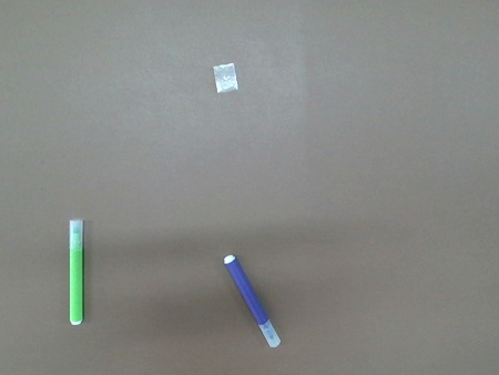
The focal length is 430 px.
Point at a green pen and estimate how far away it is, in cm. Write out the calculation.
Pixel: (75, 272)
Opposite edges: (76, 220), (76, 324)
Apparent size = 324 − 220 = 104 px
Real size ≈ 13.0 cm
Depth = focal length × real size ÷ apparent size = 430 × 13.0 ÷ 104 = 53.8 cm
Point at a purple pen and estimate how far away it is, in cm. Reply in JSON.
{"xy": [251, 300], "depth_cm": 53.3}
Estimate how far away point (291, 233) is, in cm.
52.7
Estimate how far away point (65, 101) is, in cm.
48.9
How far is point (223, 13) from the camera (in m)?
0.475
